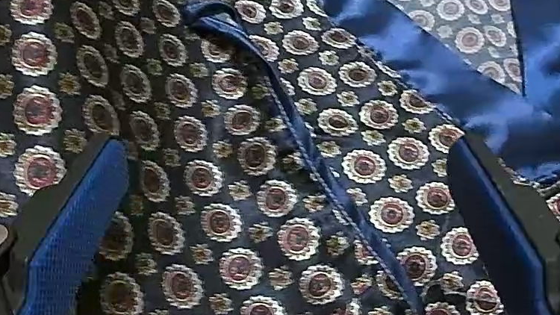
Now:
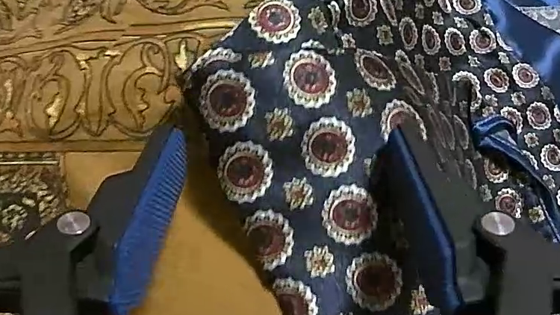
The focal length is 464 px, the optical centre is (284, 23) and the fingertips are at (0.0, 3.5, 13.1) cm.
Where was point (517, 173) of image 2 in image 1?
[240, 53]
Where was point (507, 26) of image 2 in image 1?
out of view
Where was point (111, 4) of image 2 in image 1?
out of view
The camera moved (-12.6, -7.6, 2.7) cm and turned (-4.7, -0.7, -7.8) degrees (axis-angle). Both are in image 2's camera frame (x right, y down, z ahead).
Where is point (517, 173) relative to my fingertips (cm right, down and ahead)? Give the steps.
Match in image 1: (240, 53)
Lens distortion: too large to triangulate
Depth ≈ 19.0 cm
Right of the camera ≈ 10.9 cm
Down from the camera ≈ 7.1 cm
Offset = (right, down, depth) - fingertips = (10.9, 7.1, 19.0) - (0.0, 3.5, 13.1) = (10.9, 3.6, 5.9) cm
Would the fingertips close on that exact spot? no
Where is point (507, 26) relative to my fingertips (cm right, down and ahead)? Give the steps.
Match in image 1: out of view, so can't triangulate
Depth ≈ 24.2 cm
Right of the camera ≈ 12.7 cm
Down from the camera ≈ 0.2 cm
Offset = (right, down, depth) - fingertips = (12.7, 0.2, 24.2) - (0.0, 3.5, 13.1) = (12.7, -3.3, 11.1) cm
Would the fingertips close on that exact spot? no
